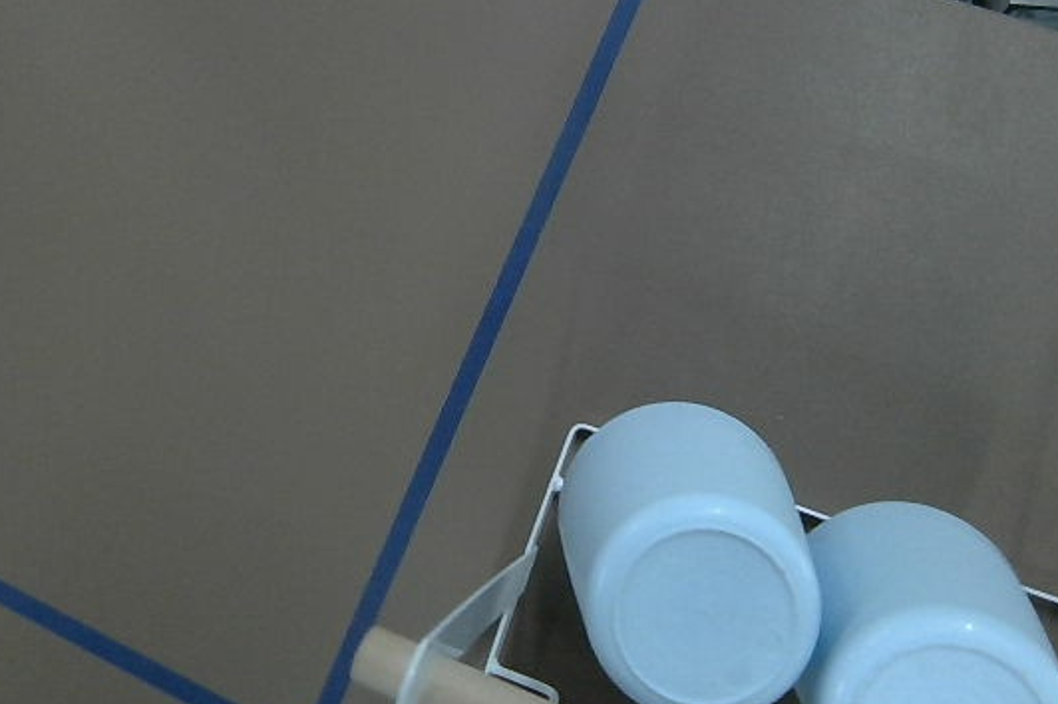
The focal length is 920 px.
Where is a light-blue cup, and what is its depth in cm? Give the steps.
Pixel: (685, 539)
Edges: (578, 596), (801, 529)
Size in pixels = √((801 - 578)² + (596 - 529)²) = 233 px
Actual size ≈ 5.7 cm
Depth = focal length · actual size / size in pixels = 920 · 5.7 / 233 = 22.5 cm
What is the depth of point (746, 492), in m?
0.226
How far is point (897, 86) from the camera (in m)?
0.390
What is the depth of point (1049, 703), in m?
0.205
